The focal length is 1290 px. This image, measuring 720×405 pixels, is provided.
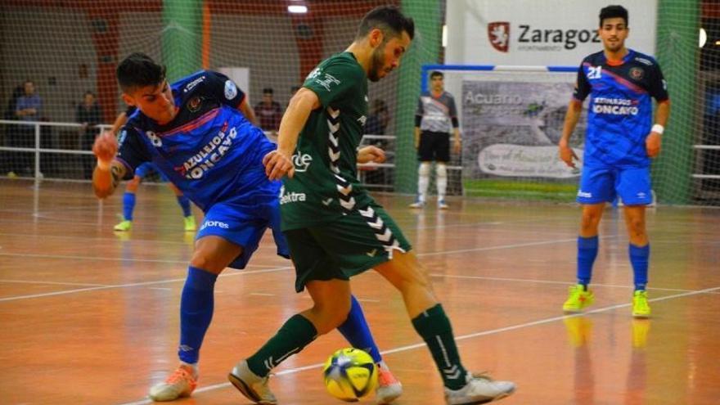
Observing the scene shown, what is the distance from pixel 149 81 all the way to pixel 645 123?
4.59m

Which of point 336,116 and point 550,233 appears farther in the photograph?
point 550,233

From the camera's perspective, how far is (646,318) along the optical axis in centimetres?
914

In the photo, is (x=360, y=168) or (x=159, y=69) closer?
(x=159, y=69)

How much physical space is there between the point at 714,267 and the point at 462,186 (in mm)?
11900

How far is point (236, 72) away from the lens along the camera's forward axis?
28156mm

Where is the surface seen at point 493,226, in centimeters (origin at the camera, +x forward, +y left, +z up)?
(1775, -184, -33)

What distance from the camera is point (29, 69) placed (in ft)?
108

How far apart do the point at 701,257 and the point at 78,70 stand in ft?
72.6

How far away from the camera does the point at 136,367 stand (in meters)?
6.86

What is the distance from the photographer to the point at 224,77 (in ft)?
22.1

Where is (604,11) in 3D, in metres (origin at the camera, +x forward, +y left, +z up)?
(9.27, -1.76, 1.38)

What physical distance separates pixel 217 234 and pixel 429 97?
52.0ft

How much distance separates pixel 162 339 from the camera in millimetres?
7820

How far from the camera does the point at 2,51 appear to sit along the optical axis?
33500 mm

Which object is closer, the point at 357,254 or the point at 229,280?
the point at 357,254

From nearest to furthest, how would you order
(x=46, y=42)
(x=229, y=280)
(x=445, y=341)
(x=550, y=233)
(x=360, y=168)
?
(x=445, y=341) < (x=229, y=280) < (x=550, y=233) < (x=360, y=168) < (x=46, y=42)

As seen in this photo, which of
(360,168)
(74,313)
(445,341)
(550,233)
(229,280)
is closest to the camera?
(445,341)

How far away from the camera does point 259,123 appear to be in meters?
25.8

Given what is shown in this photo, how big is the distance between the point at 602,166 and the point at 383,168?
16.8 metres

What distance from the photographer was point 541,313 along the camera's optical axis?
9.30 meters

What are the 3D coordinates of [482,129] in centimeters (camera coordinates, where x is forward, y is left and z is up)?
(2427, -230, 137)

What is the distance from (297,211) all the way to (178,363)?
1.67 meters
